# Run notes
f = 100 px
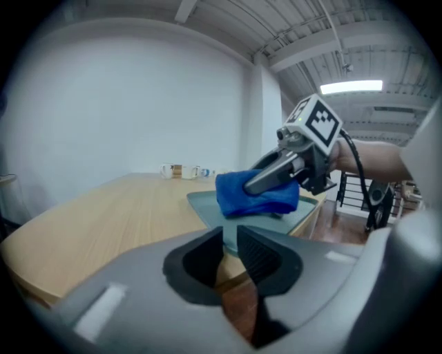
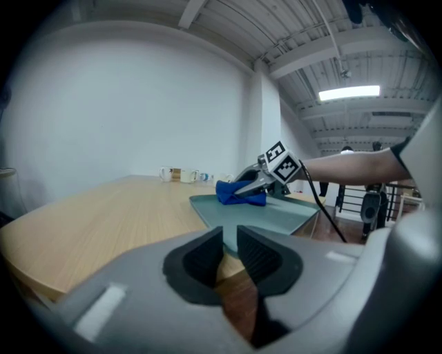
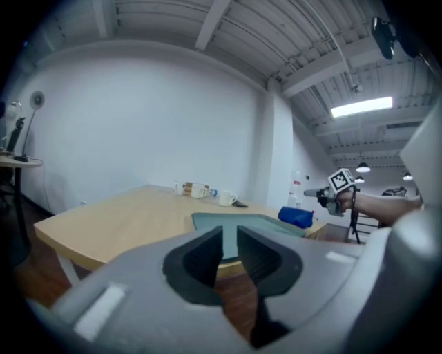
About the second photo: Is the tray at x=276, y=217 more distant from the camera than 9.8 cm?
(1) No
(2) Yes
2
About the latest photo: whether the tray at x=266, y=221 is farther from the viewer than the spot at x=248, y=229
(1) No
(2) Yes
2
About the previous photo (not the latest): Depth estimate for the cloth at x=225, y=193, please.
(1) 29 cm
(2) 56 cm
1
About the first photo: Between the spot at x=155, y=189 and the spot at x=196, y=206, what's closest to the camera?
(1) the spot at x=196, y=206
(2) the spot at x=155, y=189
1
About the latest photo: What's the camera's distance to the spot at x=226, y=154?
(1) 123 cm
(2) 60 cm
1
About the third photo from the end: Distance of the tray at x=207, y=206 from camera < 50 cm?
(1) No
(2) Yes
2
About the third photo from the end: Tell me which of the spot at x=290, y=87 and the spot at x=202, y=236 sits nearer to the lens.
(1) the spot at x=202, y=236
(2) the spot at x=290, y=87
1
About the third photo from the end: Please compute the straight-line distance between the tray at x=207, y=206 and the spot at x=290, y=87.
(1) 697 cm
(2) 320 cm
2
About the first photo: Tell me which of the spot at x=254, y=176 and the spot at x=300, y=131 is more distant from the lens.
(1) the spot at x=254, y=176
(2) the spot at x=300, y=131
1
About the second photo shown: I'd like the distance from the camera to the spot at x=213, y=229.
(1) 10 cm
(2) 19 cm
1
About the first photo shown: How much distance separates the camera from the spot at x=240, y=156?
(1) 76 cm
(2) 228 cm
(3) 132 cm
3
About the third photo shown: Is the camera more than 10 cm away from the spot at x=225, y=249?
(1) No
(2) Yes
2
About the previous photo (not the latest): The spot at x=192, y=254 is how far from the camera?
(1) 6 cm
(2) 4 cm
1
